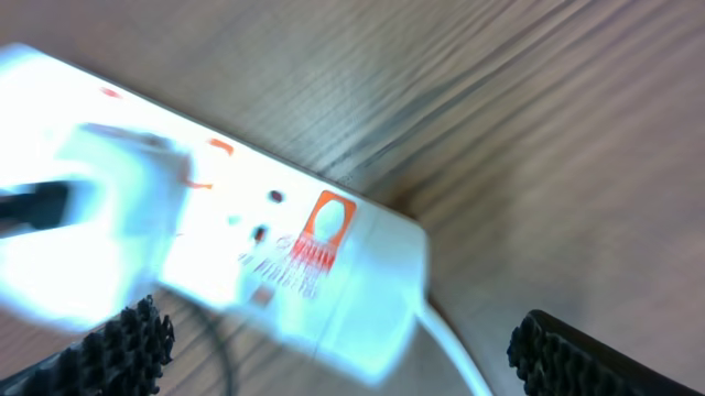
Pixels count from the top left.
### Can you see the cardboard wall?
No

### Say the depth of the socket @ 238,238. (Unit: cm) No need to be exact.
Roughly 15 cm

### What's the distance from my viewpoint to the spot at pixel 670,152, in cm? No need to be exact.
Roughly 17 cm

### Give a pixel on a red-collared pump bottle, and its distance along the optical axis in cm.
Can't see any red-collared pump bottle

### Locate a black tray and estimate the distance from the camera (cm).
Not in frame

